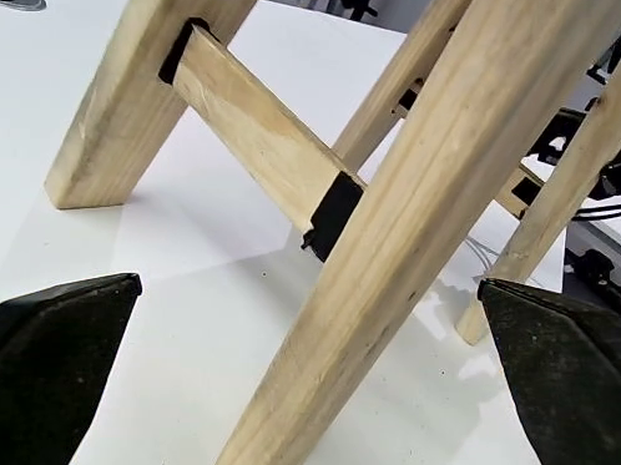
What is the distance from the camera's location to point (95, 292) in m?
0.080

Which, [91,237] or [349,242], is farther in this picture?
[91,237]

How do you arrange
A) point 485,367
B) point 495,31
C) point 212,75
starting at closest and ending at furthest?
point 495,31, point 212,75, point 485,367

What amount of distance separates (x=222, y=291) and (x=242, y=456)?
0.099m

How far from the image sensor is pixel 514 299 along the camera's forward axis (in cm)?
8.0

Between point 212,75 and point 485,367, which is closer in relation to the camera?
point 212,75

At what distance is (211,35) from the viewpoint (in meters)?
0.168

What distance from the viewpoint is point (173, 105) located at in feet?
0.636

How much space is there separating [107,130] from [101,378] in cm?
13.9

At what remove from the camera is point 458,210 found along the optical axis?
99mm

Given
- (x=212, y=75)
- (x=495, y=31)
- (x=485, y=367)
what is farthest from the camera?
(x=485, y=367)

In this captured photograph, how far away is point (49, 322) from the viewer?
66 millimetres

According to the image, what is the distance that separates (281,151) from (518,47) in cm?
8.4

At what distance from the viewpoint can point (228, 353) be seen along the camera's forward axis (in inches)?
7.46

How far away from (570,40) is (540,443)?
3.36 inches

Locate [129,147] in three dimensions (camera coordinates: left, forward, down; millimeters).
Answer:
(93, 200, -43)

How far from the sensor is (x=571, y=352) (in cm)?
6.2

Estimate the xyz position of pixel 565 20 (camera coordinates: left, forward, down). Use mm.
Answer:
(-54, 82, -45)

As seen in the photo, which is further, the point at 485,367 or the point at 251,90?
the point at 485,367

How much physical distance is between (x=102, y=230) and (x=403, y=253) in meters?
0.177

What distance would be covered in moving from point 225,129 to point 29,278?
0.370 ft

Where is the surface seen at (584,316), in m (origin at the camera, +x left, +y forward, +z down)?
(-0.047, 0.063, 0.014)

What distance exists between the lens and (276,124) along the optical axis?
14.7 cm
